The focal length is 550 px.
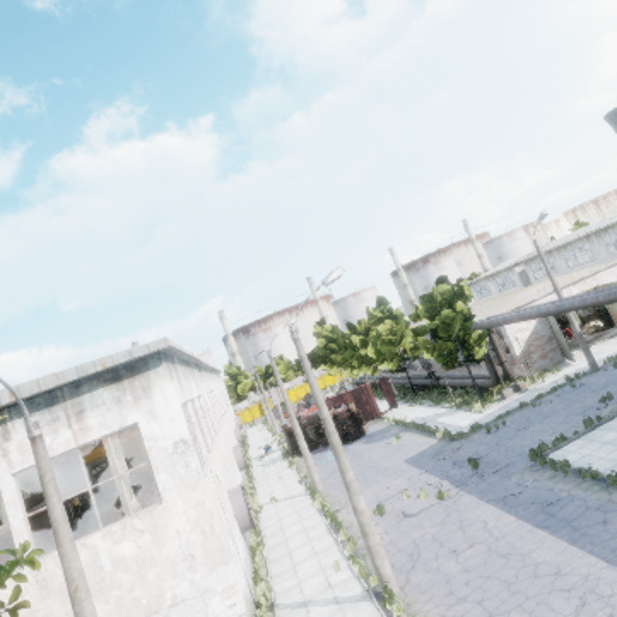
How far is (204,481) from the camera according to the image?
1968cm

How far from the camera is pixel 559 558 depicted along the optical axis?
53.1ft

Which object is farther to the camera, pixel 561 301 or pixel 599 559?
pixel 561 301

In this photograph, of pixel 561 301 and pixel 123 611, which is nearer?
pixel 123 611

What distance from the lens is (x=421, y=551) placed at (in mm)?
20850

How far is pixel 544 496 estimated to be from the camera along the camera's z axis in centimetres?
2037

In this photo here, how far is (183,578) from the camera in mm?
18806

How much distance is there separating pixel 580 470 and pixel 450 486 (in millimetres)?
6908

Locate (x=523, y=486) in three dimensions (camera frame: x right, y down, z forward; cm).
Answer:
(856, 681, 2208)

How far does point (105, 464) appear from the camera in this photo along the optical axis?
79.5m

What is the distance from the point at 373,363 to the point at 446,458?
28805 millimetres

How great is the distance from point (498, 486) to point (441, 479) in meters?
4.22

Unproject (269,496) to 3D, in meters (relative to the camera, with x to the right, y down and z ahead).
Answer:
(-2.35, 12.34, 40.11)

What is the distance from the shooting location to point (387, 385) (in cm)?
5188

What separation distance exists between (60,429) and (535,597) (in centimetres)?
1460

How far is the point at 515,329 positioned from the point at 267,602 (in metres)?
26.2

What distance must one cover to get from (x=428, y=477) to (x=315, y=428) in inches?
835

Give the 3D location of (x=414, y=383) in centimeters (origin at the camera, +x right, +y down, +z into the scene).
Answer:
(1089, 718, 5577)

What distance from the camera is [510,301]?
43520mm

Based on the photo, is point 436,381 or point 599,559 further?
point 436,381

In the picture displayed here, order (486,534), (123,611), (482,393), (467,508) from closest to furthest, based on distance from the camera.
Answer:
1. (123,611)
2. (486,534)
3. (467,508)
4. (482,393)

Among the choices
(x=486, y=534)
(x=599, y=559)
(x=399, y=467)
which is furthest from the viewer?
(x=399, y=467)

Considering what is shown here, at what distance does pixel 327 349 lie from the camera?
79802 millimetres
